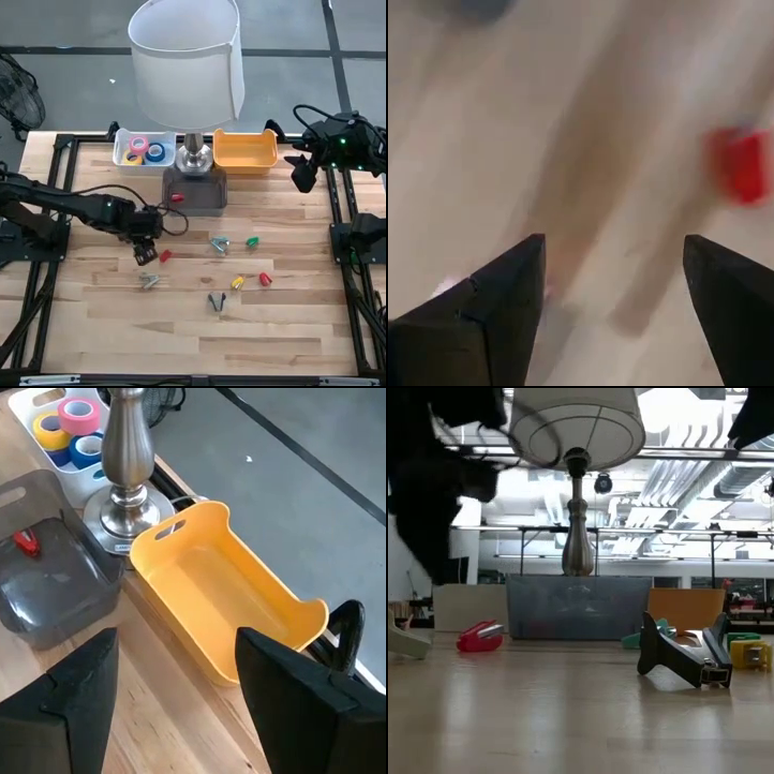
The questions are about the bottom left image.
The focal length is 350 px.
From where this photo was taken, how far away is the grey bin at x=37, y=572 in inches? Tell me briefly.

17.3 in from the camera.

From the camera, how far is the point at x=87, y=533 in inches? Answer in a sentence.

Its depth is about 16.9 in.

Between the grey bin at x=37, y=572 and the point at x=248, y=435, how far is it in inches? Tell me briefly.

Somewhere around 71.6 in.

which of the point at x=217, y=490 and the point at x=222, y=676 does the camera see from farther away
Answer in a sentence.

My answer is the point at x=217, y=490.

